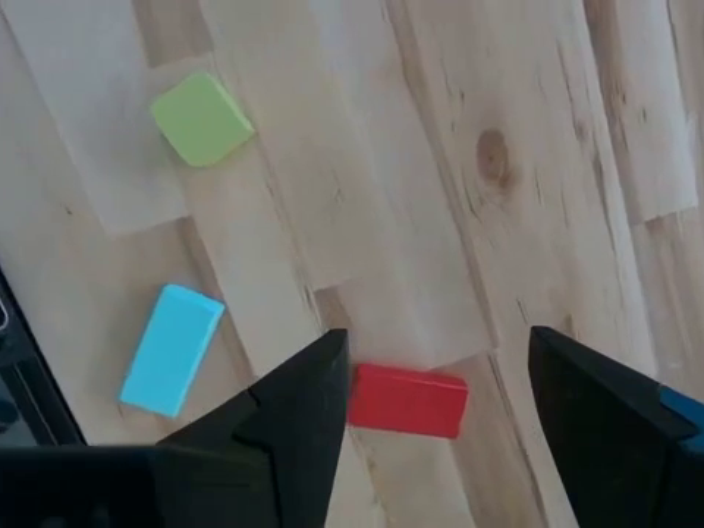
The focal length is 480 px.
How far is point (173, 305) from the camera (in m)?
0.232
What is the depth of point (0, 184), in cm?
22.0
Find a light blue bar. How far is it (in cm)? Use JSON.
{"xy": [172, 349], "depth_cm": 23.4}
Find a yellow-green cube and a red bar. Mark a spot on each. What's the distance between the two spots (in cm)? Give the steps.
Yellow-green cube: pixel (203, 119), depth ≈ 20.1 cm
Red bar: pixel (408, 402), depth ≈ 25.3 cm
Difference in the image plane ≈ 16.1 cm
Depth difference = 25.3 - 20.1 = 5.2 cm
Total distance = √(difference in the image plane² + depth difference²) = √(16.1² + 5.2²) = 16.9 cm
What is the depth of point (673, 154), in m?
0.260
